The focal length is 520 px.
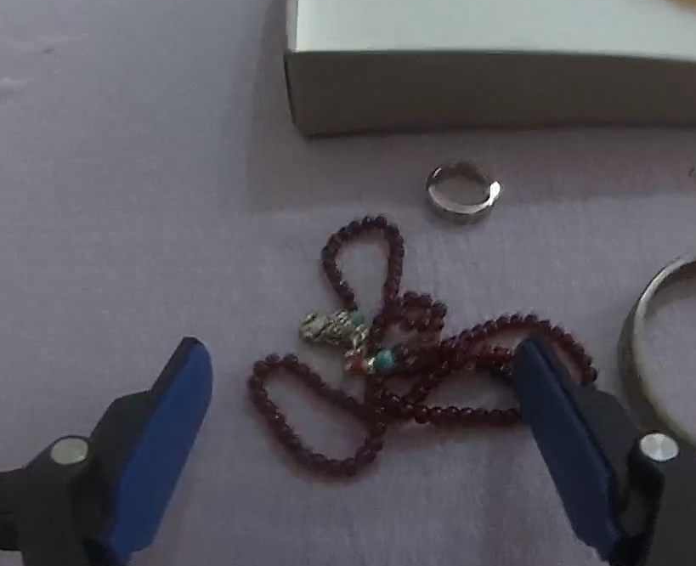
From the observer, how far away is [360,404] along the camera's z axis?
0.124 m

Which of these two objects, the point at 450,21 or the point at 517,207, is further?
the point at 450,21

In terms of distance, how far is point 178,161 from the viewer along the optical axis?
0.565 feet

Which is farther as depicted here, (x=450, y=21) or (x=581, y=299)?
(x=450, y=21)

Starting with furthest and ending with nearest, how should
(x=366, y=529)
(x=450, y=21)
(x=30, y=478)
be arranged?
(x=450, y=21), (x=366, y=529), (x=30, y=478)

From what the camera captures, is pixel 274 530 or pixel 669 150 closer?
pixel 274 530

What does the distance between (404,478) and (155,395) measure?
5.9 cm

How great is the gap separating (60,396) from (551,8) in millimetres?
263

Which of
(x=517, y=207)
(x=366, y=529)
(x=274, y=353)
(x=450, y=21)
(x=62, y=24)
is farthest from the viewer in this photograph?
(x=62, y=24)

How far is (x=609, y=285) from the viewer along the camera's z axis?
139 mm

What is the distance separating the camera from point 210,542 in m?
0.109

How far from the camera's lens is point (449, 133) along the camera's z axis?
173 mm

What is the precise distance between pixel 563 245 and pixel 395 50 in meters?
0.077

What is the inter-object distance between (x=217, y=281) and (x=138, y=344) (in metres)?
0.029

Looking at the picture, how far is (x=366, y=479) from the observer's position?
0.380ft

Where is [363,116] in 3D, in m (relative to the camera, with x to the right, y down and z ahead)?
(0.005, -0.055, 0.166)

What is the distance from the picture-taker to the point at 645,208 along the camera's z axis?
0.153 metres

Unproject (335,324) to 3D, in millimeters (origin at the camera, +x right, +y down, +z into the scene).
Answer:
(-3, 11, 134)

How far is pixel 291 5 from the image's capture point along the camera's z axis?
0.555 ft

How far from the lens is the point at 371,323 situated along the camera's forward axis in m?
0.137

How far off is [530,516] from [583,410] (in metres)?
0.039

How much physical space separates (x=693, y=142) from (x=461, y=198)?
0.347 feet

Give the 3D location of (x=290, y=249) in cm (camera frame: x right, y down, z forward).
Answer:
(-1.7, -1.0, 15.1)
